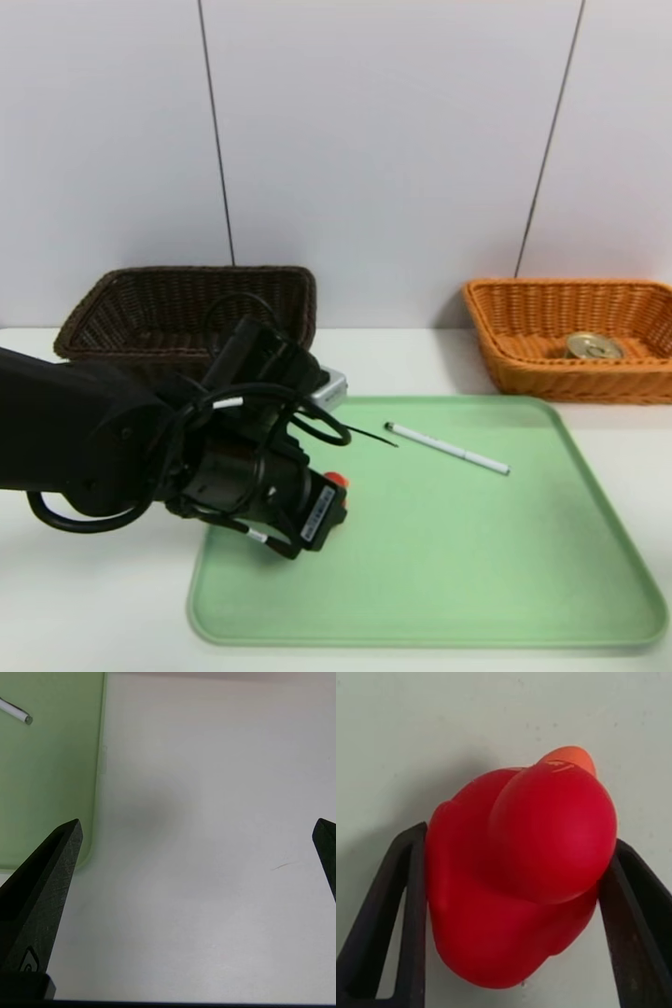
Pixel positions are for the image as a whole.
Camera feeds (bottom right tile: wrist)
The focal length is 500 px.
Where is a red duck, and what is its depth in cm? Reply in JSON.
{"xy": [520, 869], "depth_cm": 10.6}
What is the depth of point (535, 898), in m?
0.111
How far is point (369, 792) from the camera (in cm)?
12.8
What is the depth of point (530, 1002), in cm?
13.7
